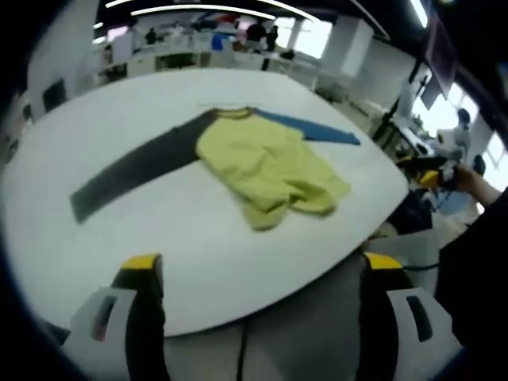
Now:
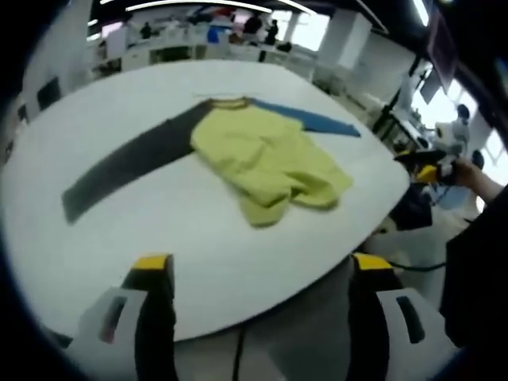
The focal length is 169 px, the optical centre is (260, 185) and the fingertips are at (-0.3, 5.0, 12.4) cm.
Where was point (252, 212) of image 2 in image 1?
[253, 217]
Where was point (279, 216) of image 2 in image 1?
[277, 220]
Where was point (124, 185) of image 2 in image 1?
[131, 189]
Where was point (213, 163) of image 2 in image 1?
[217, 170]
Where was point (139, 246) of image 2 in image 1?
[140, 247]
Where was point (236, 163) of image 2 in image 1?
[239, 172]
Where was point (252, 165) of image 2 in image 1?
[253, 173]
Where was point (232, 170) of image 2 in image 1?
[235, 177]
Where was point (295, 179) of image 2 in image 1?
[294, 187]
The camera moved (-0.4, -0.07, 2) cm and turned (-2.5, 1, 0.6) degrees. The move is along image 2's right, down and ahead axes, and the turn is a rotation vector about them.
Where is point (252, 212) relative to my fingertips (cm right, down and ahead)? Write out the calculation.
In image 1: (253, 217)
Lens distortion: small
Without the rotation = (253, 217) rotated by (2.5, -1, -0.6) degrees = (250, 210)
Shift in x = 250 - 252 = -2 px, too small to triangulate
Estimated depth ≈ 25.7 cm
Right of the camera = (x - centre x) × depth / focal length = (252 - 260) × 25.7 / 169 = -1.2 cm
Down from the camera = (y - centre y) × depth / focal length = (212 - 185) × 25.7 / 169 = 4.1 cm
Offset = (right, down, depth) - fingertips = (-1.2, 4.1, 25.7) - (-0.3, 5.0, 12.4) = (-0.9, -0.9, 13.3) cm
Would the fingertips close on that exact spot? no
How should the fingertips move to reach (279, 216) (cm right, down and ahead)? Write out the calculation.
In image 1: (277, 220)
Lens distortion: small
Without the rotation = (277, 220) rotated by (2.5, -1, -0.6) degrees = (274, 212)
Shift in x = 274 - 279 = -5 px, too small to triangulate
Estimated depth ≈ 26.0 cm
Right of the camera = (x - centre x) × depth / focal length = (279 - 260) × 26.0 / 169 = 2.9 cm
Down from the camera = (y - centre y) × depth / focal length = (216 - 185) × 26.0 / 169 = 4.8 cm
Offset = (right, down, depth) - fingertips = (2.9, 4.8, 26.0) - (-0.3, 5.0, 12.4) = (3.2, -0.2, 13.6) cm
Would the fingertips close on that exact spot? no
